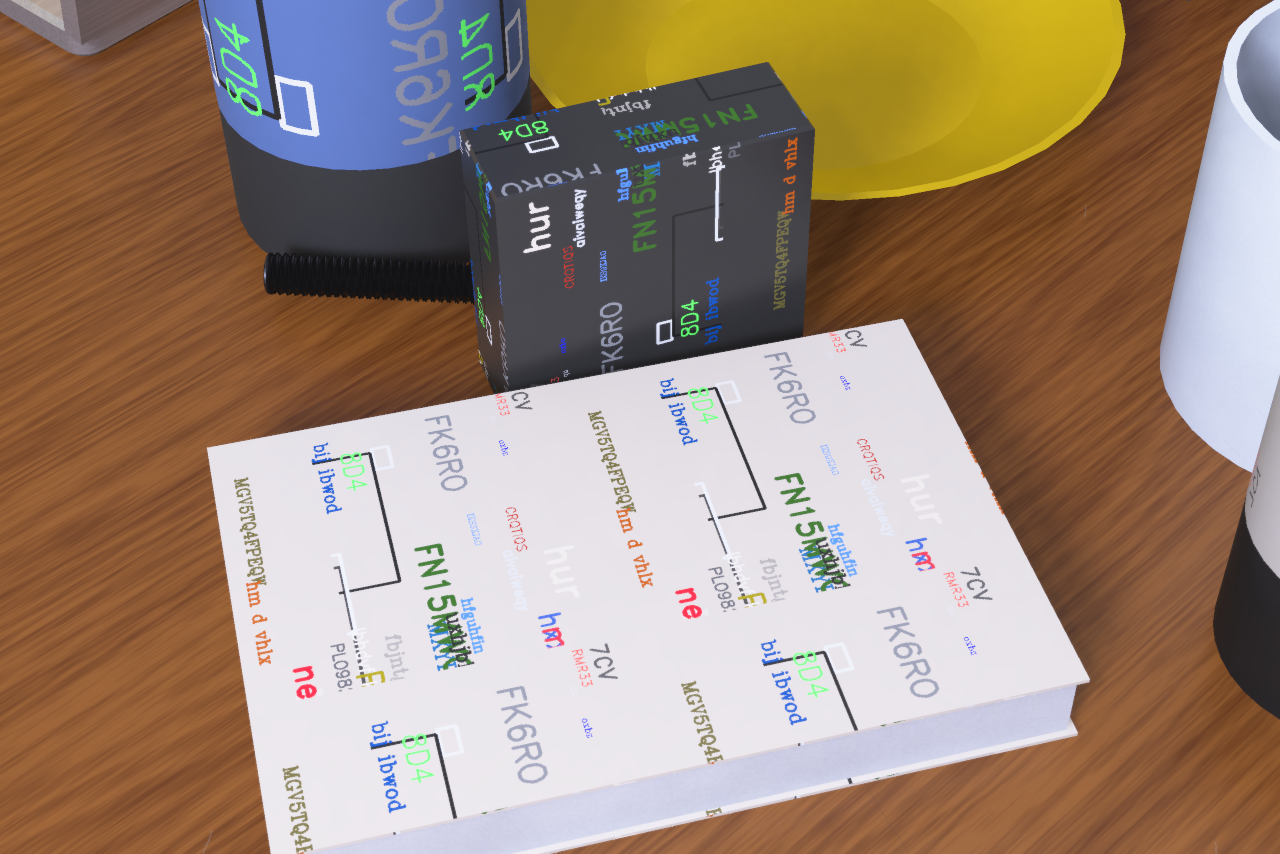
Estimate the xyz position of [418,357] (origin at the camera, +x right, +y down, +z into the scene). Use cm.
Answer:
(-6.0, -1.9, 56.7)

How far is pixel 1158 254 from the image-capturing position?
594 mm

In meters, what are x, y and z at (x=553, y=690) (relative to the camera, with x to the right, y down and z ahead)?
(-0.019, 0.058, 0.461)

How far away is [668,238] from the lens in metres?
0.517

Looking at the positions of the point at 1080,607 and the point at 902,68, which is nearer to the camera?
the point at 1080,607

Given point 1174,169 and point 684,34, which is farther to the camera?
point 684,34

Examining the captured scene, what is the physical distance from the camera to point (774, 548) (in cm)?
49.0

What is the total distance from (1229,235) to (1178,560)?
8.0 cm

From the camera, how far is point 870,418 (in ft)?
1.705

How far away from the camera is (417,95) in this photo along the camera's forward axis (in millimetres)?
548

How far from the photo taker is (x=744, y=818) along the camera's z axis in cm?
46.1

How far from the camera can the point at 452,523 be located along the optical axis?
0.496m

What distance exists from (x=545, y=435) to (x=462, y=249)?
0.094 meters

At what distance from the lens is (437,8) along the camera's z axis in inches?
21.00

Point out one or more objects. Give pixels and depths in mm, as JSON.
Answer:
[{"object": "box", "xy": [639, 228], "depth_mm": 511}]

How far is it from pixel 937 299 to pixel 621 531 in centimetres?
13.7

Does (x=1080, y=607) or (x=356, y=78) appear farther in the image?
(x=356, y=78)

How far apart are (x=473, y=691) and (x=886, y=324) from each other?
15.5 centimetres
